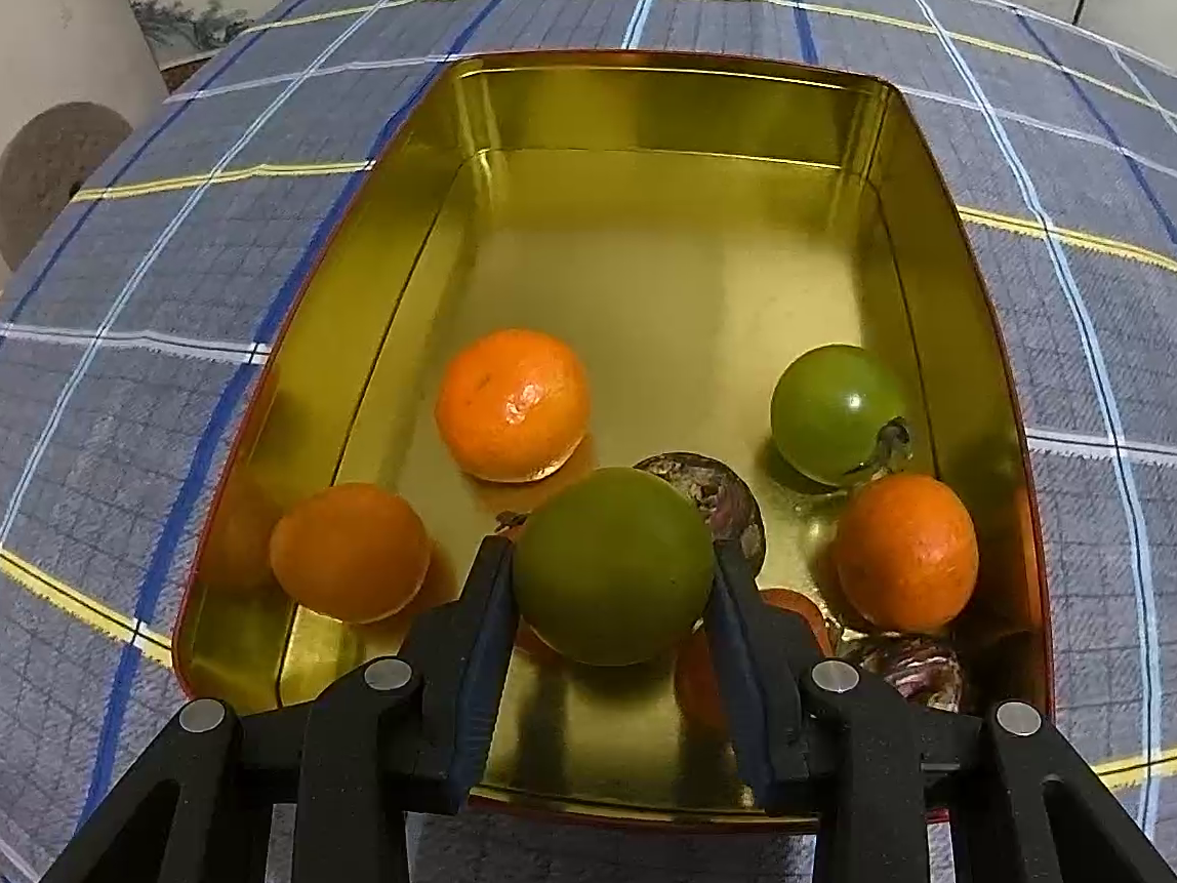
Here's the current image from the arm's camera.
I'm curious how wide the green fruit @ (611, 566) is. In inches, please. 1.3 in.
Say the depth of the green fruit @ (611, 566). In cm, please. 9.8 cm.
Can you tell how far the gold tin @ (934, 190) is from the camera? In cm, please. 16.9 cm.
